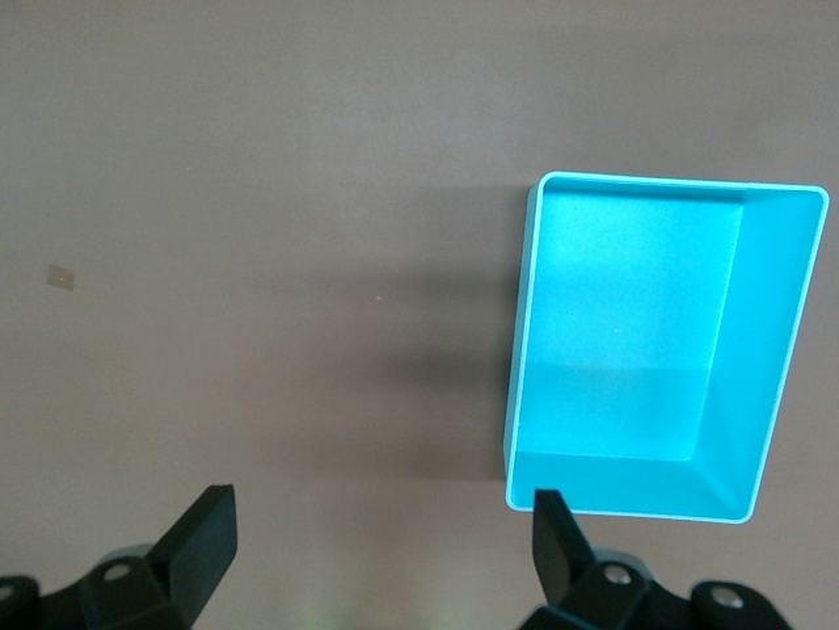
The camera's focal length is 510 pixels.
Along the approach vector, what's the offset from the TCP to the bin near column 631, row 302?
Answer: 38.0 cm.
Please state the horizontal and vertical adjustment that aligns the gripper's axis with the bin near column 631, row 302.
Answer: Right by 23.7 cm, up by 3.1 cm.
